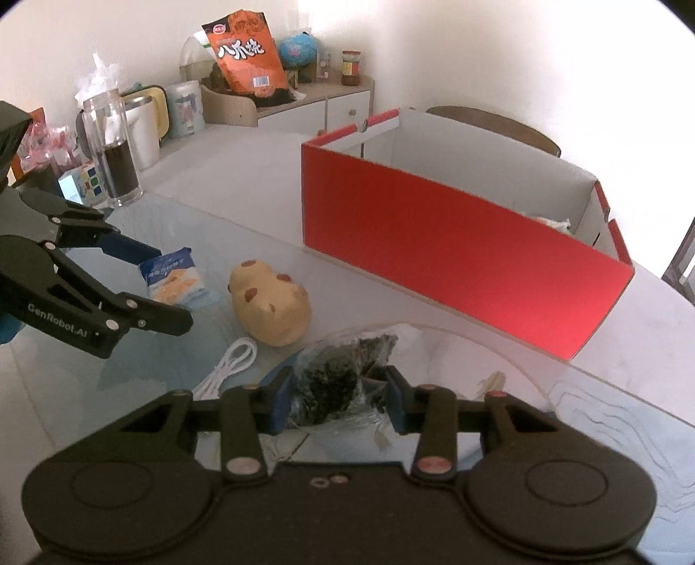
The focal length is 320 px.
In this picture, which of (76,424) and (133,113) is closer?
(76,424)

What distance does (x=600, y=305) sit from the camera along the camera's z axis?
0.181m

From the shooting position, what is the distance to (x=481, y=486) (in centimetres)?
4.7

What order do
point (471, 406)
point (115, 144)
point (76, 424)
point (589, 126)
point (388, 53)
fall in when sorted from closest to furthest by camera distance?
point (471, 406), point (76, 424), point (115, 144), point (589, 126), point (388, 53)

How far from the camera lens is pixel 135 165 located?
386 mm

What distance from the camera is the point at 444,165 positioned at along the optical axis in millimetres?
383

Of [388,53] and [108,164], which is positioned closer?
[108,164]

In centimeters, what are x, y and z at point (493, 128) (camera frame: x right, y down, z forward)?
(47.4, -52.7, 82.6)

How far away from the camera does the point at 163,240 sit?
12.86 inches

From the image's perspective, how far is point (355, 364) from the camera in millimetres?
135

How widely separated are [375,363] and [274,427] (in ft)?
0.191

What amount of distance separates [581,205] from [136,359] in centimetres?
49.4

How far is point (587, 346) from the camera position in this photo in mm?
240

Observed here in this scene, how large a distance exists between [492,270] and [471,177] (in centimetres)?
21.1

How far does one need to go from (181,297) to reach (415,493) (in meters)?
0.175

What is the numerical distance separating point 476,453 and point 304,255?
23.0 centimetres

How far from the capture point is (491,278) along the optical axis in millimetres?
226

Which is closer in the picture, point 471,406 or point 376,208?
point 471,406

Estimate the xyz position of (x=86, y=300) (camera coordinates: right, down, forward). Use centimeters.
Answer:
(-11.8, 0.1, 11.5)

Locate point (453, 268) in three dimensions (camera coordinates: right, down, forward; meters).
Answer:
(0.088, -0.023, 0.241)

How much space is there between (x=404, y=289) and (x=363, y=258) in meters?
0.046

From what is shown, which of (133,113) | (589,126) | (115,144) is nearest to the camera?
(115,144)

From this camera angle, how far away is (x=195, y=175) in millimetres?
449
